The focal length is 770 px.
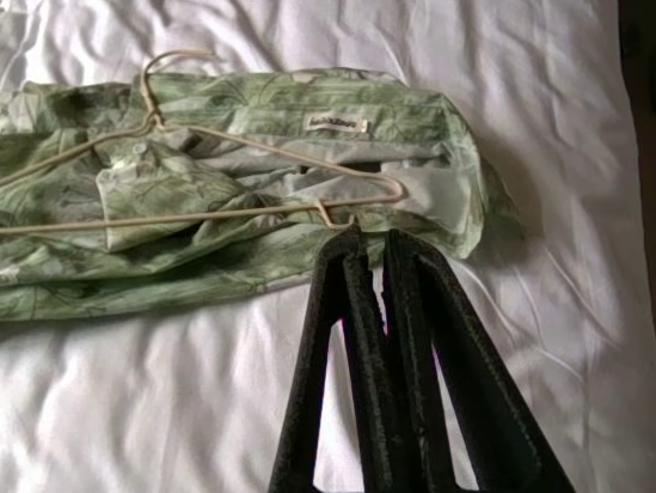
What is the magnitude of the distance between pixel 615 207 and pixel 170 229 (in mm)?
370

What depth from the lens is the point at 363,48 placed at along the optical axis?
0.754 metres

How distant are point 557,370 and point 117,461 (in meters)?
0.310

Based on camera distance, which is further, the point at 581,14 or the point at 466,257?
the point at 581,14

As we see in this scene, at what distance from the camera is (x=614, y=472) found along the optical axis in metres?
0.513

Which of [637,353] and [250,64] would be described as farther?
[250,64]

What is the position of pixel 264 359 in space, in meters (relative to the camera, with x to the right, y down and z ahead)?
(-0.046, 0.082, 0.553)

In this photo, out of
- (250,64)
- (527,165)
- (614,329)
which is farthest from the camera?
(250,64)

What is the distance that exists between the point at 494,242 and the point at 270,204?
0.591 feet

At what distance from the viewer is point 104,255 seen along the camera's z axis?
58.6cm

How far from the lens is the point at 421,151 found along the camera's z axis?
0.645 metres

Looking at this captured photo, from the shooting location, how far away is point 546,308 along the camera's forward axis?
0.566 m

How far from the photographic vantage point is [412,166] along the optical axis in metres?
0.650

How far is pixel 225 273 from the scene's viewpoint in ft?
1.942

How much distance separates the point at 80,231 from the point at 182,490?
0.217 metres

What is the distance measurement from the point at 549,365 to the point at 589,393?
0.034m

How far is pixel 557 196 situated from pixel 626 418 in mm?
189

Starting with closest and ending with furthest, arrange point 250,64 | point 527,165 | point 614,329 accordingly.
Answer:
point 614,329
point 527,165
point 250,64

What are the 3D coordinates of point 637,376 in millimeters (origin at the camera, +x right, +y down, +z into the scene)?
(228, 96, 563)

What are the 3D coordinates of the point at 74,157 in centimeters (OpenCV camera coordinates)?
(-21.5, -7.5, 65.1)

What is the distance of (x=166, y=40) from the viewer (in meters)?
0.770

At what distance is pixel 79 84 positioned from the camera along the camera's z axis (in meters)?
0.739
